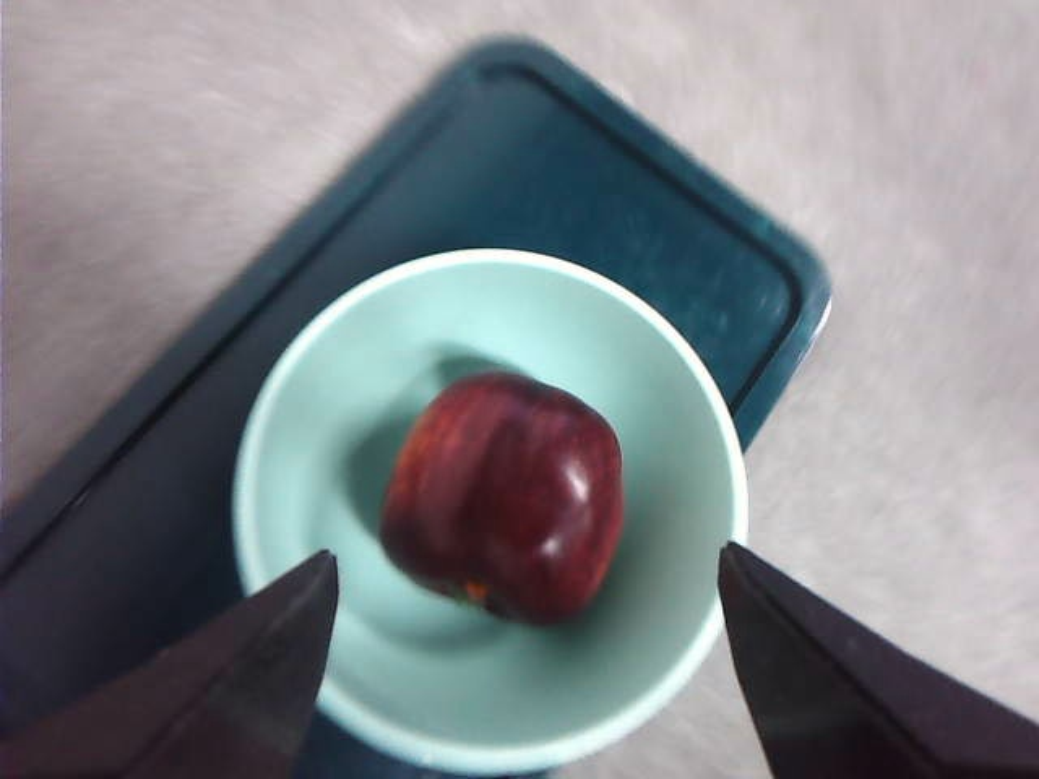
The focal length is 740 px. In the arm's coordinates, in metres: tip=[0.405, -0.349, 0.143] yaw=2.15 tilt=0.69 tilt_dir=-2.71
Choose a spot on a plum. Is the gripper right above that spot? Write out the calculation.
Plum: at (505, 495)
Spot straight below the gripper: (504, 592)
Offset right in the picture: about 0.000 m
Offset up in the picture: about 0.023 m
Picture right, in the arm's axes = (cos(yaw), sin(yaw)) = (cos(2.15), sin(2.15)) = (-0.547, 0.837)
Picture up, in the arm's axes = (-sin(yaw), cos(yaw)) = (-0.837, -0.547)
Move = offset right * picture right + offset up * picture up = 0.000 * (-0.547, 0.837) + 0.023 * (-0.837, -0.547) = (-0.019, -0.013) m
Target = tip + move = (0.405, -0.349) + (-0.019, -0.013) = (0.386, -0.362) m
Length of the move = sqrt((-0.019)^2 + (-0.013)^2) = 0.023 m
Lined up (within 0.02 m)? 0.023 >= 0.02, so no
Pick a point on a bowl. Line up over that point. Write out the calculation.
Bowl: at (294, 471)
Spot straight below the gripper: (504, 592)
Offset right in the picture: about -0.054 m
Offset up in the picture: about 0.031 m
Picture right, in the arm's axes = (cos(yaw), sin(yaw)) = (cos(2.15), sin(2.15)) = (-0.547, 0.837)
Picture up, in the arm's axes = (-sin(yaw), cos(yaw)) = (-0.837, -0.547)
Move = offset right * picture right + offset up * picture up = -0.054 * (-0.547, 0.837) + 0.031 * (-0.837, -0.547) = (0.004, -0.062) m
Target = tip + move = (0.405, -0.349) + (0.004, -0.062) = (0.409, -0.411) m
Length of the move = sqrt(0.004^2 + (-0.062)^2) = 0.062 m
Lined up before moving (within 0.02 m)? 0.062 >= 0.02, so no
